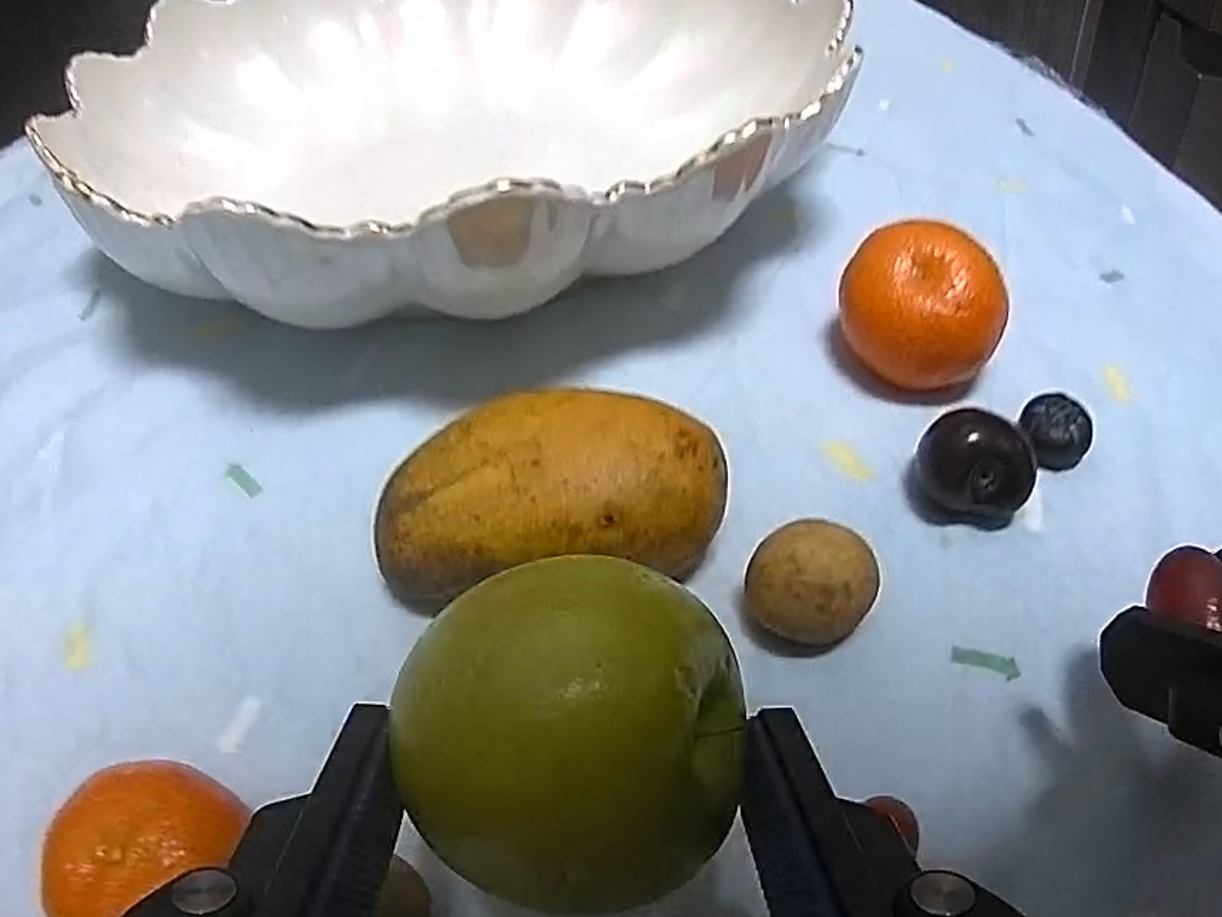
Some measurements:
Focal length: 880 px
Question: Could you check if the light blue cloth at pixel (79, 536) is to the left or right of the white scalloped bowl at pixel (435, 118) in this image?
Answer: Left.

Question: Judging by the photo, is the light blue cloth at pixel (79, 536) more to the left or more to the right than the green apple?
Answer: Left.

Question: Does the green apple span more than 8 cm in width? (Y/N)
Answer: N.

